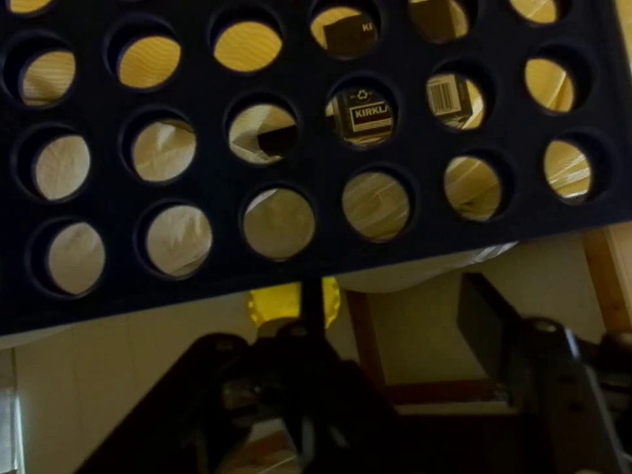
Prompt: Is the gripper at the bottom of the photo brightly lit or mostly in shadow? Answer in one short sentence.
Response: The gripper is mostly in shadow.

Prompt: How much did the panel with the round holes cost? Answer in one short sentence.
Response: The photo can't tell us how much the panel cost.

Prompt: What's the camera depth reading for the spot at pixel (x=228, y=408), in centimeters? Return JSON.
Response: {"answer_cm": 11.3}

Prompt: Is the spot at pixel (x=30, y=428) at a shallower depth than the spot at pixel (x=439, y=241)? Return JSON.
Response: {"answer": false}

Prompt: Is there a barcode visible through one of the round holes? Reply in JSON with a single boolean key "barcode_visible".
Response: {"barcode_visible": true}

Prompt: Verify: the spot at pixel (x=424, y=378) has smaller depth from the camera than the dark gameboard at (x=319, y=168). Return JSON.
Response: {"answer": false}

